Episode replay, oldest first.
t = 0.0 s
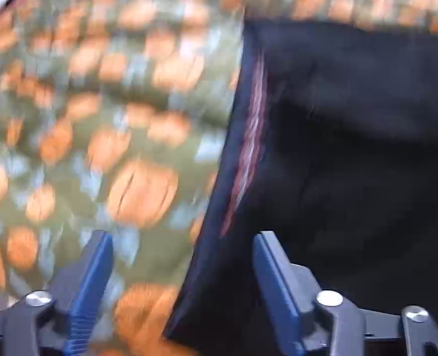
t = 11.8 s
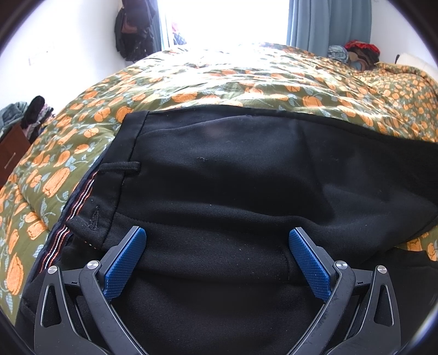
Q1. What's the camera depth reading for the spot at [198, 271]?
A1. 84 mm.

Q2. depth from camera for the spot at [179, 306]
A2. 74 mm.

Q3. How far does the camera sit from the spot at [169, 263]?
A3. 88 mm.

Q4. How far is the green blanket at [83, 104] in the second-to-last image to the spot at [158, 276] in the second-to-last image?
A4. 185 mm.

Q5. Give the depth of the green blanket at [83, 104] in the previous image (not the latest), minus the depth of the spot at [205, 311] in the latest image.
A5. 202 mm.

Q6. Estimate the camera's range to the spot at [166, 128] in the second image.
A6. 172 mm.

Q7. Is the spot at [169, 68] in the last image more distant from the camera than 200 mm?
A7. Yes.

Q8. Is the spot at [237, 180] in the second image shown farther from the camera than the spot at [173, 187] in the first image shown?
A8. No.

